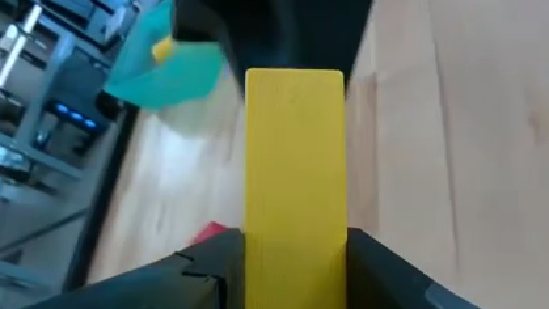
Tell me how far into the scene the point at 42,76 sits, measured from the camera. Tell me briefly.
Answer:
Roughly 3.39 m from the viewpoint.
Tell me how far into the scene the point at 307,178 sits, measured from the camera. Tell me briefly.
Answer:
Roughly 0.10 m from the viewpoint.
Tell me how far into the scene the point at 63,267 sits, measured from the camera. Tell me briefly.
Answer:
Roughly 2.80 m from the viewpoint.
Tell me how far into the scene the point at 18,195 sits, measured from the camera. Tell me briefly.
Answer:
Roughly 4.09 m from the viewpoint.
Tell me how far into the scene the point at 134,3 sits, measured from the camera. Tell me briefly.
Answer:
Roughly 4.12 m from the viewpoint.
